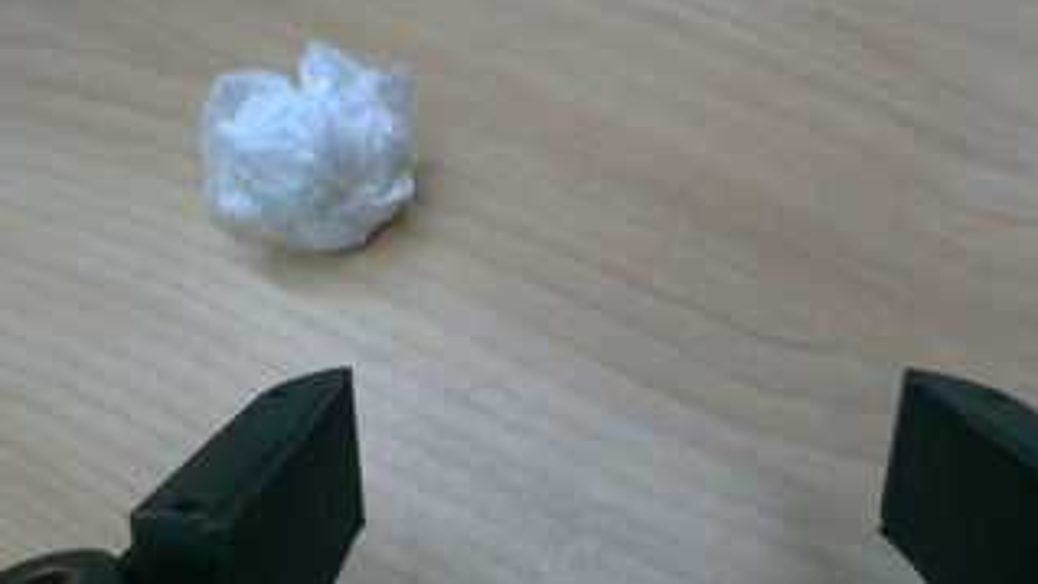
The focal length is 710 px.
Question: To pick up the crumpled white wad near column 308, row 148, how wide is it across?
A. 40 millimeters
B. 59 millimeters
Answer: A

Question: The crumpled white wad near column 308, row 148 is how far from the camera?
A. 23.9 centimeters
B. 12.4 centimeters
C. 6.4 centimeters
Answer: B

